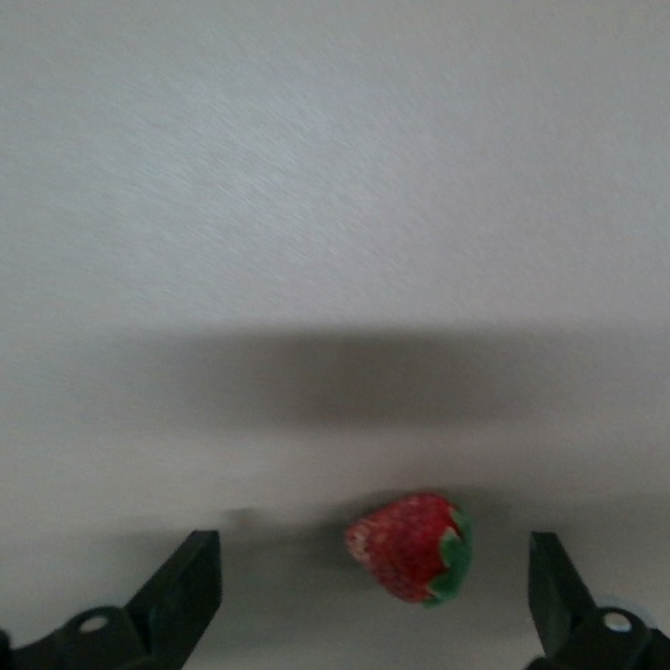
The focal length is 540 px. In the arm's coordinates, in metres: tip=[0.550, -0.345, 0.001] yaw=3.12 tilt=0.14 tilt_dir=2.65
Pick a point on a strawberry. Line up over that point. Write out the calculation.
Strawberry: pixel (412, 543)
Spot straight below the gripper: (375, 545)
Gap right in the image ≈ 0.010 m
Gap up in the image ≈ 0.007 m
Image right, in the arm's axes = (cos(yaw), sin(yaw)) = (cos(3.12), sin(3.12)) = (-1.000, 0.022)
Image up, in the arm's axes = (-sin(yaw), cos(yaw)) = (-0.022, -1.000)
Move = gap right · image right + gap up · image up = 0.010 · (-1.000, 0.022) + 0.007 · (-0.022, -1.000) = (-0.010, -0.007) m
Goal = tip + move = (0.550, -0.345) + (-0.010, -0.007) = (0.540, -0.352) m
Distance to move = √((-0.010)² + (-0.007)²) = 0.012 m
Lined up before the move (within 0.02 m)? 0.012 < 0.02, so yes
